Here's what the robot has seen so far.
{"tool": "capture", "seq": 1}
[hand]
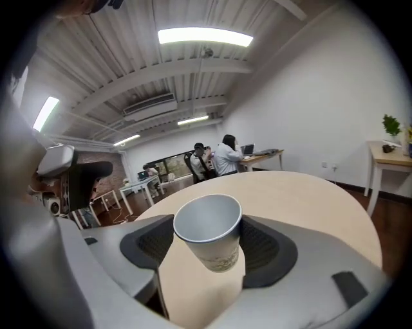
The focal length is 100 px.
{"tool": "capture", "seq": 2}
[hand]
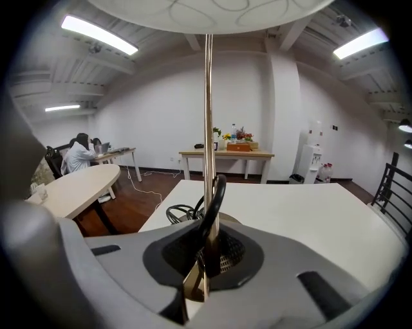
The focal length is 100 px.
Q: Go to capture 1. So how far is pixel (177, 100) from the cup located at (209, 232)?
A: About 365 centimetres.
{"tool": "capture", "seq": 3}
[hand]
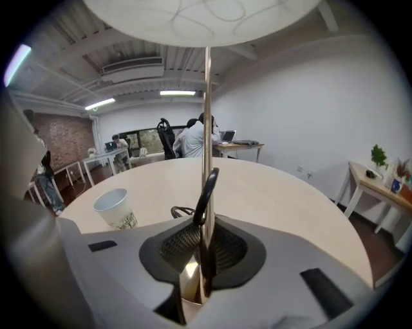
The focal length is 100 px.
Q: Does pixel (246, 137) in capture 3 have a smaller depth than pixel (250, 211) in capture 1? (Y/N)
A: N.
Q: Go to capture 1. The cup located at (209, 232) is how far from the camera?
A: About 11 centimetres.
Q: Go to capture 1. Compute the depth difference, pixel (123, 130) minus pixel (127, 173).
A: About -119 centimetres.
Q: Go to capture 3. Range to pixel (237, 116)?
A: About 260 centimetres.
